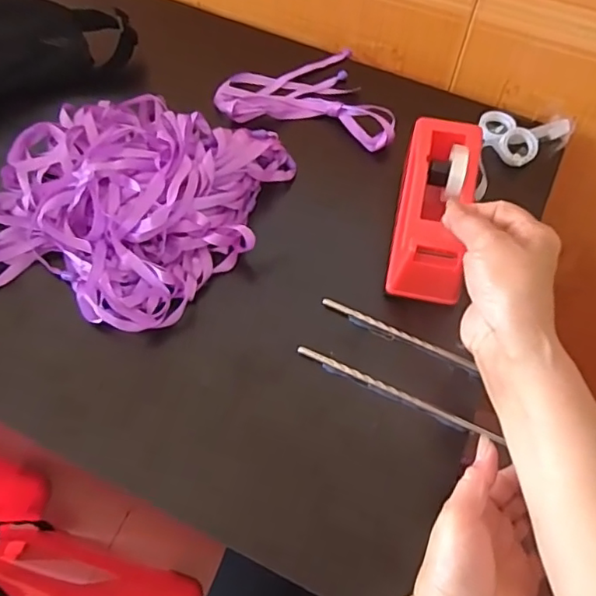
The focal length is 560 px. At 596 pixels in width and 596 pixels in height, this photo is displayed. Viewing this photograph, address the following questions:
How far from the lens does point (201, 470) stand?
41.5 cm

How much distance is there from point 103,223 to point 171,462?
0.673 ft

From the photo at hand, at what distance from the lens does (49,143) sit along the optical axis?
1.758 feet

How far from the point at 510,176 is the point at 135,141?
36.4 centimetres

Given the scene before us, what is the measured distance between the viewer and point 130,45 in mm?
612

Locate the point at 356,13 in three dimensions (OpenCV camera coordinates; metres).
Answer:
(0.065, -0.313, 0.615)

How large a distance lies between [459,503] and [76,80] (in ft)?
1.807

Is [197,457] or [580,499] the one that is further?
[197,457]

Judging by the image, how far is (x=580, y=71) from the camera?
55.6 cm

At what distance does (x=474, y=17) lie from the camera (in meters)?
0.556

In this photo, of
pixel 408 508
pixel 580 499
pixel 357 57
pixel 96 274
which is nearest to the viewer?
pixel 580 499

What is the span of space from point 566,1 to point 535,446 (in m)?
0.411

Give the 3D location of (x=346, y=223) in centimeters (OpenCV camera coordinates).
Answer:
(4.5, -6.9, 51.7)

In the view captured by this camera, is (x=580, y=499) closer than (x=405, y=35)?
Yes

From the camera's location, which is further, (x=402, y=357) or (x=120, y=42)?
(x=120, y=42)

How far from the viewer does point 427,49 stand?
608mm

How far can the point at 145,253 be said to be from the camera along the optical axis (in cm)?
49.1

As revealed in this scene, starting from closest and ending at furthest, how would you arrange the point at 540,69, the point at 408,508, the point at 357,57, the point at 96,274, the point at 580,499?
the point at 580,499, the point at 408,508, the point at 96,274, the point at 540,69, the point at 357,57

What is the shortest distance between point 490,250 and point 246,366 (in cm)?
20.7

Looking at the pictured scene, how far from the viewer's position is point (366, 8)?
23.88 inches

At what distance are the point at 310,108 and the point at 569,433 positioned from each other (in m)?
0.408

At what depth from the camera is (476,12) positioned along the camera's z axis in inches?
21.73

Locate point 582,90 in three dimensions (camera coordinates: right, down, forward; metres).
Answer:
(0.290, -0.211, 0.570)
